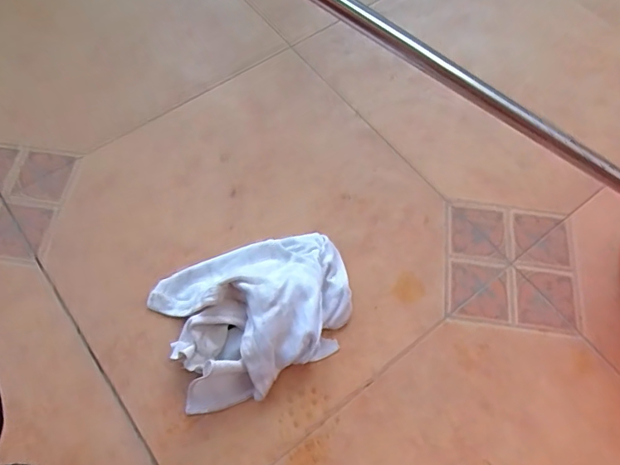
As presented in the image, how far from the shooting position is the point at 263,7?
824 millimetres

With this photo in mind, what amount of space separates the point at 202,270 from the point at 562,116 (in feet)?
1.984

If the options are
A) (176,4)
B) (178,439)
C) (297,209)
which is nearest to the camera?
(178,439)

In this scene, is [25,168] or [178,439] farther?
[25,168]

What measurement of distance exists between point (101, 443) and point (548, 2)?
0.995 m

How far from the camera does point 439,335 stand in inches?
23.73

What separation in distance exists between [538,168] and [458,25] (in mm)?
310

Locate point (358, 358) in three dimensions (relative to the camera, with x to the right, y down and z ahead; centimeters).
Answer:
(5.9, 15.3, 58.3)

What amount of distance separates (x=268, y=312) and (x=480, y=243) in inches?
12.27

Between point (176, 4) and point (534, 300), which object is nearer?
point (534, 300)

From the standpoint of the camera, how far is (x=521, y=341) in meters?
0.603

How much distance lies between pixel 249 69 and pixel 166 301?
405mm

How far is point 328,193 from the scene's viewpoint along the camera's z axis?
0.679 m

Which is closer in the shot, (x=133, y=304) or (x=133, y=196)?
(x=133, y=304)

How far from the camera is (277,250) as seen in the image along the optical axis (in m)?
0.634

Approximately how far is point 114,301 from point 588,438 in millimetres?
591

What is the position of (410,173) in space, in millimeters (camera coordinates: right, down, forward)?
(146, -85, 697)

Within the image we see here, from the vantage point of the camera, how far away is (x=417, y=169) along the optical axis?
70.5 cm

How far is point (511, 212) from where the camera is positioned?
679 mm

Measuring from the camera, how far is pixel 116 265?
2.074 feet

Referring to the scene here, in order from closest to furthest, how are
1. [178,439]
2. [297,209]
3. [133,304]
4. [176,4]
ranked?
[178,439]
[133,304]
[297,209]
[176,4]

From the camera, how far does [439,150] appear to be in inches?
28.19

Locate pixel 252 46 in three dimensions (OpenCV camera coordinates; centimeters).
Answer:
(-9.5, -30.9, 79.8)
